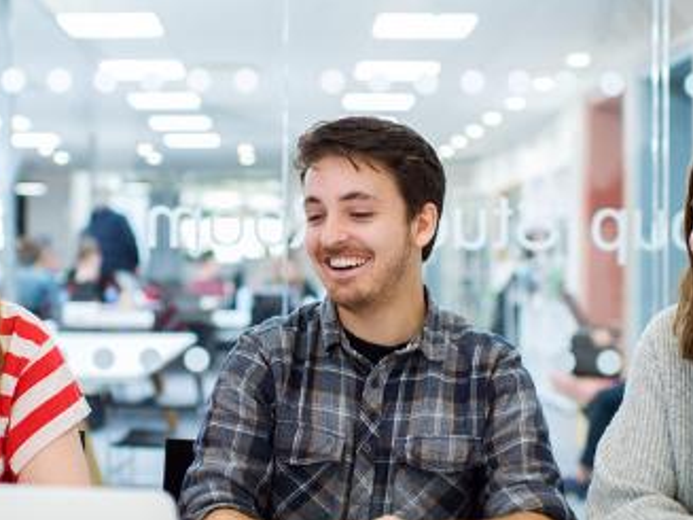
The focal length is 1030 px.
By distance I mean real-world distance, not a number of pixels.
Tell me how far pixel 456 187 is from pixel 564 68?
1.85ft

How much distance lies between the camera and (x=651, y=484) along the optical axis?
4.91ft

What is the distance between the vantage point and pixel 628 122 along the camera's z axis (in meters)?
3.76

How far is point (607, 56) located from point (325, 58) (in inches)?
39.0

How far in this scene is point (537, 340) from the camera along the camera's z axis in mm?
3920

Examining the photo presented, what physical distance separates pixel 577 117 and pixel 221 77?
1271mm

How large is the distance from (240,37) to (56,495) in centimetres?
305

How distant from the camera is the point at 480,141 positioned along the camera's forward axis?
12.2 ft

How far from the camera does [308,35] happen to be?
3660mm

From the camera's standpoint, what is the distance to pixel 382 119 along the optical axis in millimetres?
1711

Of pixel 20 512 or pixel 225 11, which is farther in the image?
pixel 225 11

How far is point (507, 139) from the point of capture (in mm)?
3717

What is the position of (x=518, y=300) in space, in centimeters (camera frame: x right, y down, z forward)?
(62, 15, 380)

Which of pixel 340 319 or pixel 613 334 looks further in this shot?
pixel 613 334

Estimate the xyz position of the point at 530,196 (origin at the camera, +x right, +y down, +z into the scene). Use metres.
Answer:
(0.65, -0.23, 3.75)

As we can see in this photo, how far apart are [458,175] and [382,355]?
207 cm

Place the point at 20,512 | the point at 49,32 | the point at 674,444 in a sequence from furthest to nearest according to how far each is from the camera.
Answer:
the point at 49,32 → the point at 674,444 → the point at 20,512

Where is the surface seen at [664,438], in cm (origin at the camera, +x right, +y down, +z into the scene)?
(46, 26, 154)

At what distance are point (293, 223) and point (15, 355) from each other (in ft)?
7.01

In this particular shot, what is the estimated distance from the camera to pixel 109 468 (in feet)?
13.9

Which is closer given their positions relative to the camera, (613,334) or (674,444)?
(674,444)

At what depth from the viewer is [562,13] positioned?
3.71m

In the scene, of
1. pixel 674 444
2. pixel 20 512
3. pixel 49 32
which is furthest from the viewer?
pixel 49 32
